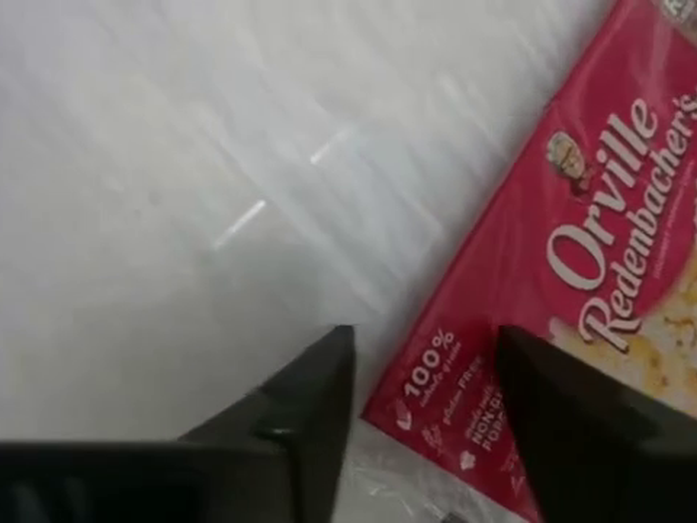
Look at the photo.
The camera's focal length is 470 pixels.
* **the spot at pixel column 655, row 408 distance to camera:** 6.3 centimeters
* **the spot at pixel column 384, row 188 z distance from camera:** 10.2 centimeters
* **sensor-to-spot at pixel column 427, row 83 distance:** 10.5 centimeters
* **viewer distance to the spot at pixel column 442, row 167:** 10.5 centimeters
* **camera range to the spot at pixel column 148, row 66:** 9.1 centimeters
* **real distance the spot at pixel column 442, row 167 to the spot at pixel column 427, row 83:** 1.9 centimeters
